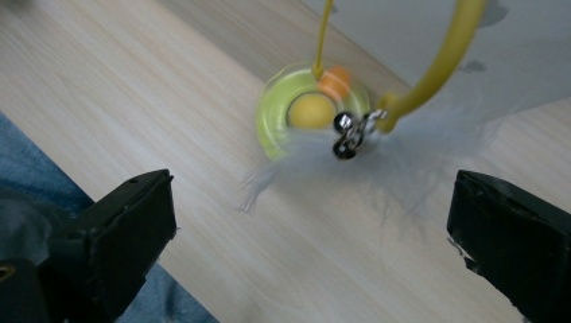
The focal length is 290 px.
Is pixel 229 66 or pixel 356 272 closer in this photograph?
pixel 356 272

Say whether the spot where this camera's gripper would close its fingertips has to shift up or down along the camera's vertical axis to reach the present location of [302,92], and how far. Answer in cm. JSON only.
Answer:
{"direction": "up", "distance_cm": 6.3}

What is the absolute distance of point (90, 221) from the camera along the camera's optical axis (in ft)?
0.205

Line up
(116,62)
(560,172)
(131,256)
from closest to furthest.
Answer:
(131,256)
(560,172)
(116,62)

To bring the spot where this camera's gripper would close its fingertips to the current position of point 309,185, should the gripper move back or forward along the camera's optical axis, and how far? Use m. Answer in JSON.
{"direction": "forward", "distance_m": 0.148}

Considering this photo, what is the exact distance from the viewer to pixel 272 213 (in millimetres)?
262

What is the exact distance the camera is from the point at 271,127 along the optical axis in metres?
0.244

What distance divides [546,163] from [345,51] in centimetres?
19.5

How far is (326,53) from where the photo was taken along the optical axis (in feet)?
0.877

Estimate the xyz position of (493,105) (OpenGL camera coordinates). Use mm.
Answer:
(149, 40, -207)

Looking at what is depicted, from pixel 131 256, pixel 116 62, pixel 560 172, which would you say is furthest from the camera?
pixel 116 62

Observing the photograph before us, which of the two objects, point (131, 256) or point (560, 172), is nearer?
point (131, 256)

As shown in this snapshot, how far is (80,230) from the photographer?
0.059m

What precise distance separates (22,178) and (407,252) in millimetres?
409

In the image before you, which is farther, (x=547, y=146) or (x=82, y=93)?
(x=82, y=93)

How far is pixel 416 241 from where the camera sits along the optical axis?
0.818 feet

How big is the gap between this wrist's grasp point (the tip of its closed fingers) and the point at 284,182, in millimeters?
151

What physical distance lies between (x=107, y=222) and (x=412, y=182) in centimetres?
24.1

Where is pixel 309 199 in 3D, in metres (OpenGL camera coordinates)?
(0.021, -0.034, -0.260)

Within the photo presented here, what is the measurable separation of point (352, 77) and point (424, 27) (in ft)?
0.272

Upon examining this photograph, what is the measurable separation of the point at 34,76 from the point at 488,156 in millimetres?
439

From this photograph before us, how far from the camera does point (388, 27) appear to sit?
0.669 ft

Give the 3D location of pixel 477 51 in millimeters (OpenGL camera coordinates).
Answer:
(110, 63, -167)

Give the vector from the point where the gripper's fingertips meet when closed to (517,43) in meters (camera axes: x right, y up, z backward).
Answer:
(0.108, 0.065, -0.033)

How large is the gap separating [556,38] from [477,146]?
0.134 m

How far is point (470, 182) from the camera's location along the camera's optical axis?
0.081 metres

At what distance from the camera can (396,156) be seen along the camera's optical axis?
255mm
